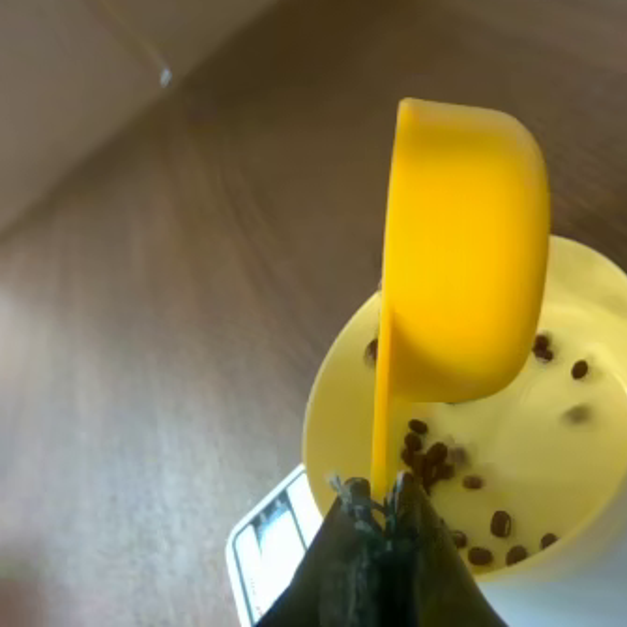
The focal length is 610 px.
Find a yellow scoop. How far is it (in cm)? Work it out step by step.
Pixel: (468, 203)
Edges: (383, 295), (539, 306)
Apparent size = √((539 − 383)² + (306 − 295)²) = 156 px
True size ≈ 2.9 cm
Distance = focal length × true size ÷ apparent size = 610 × 2.9 ÷ 156 = 11.3 cm
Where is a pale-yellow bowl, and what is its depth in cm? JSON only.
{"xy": [566, 468], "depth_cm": 20.0}
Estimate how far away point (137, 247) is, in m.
0.590
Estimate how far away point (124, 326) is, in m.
0.508
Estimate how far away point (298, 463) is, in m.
0.320
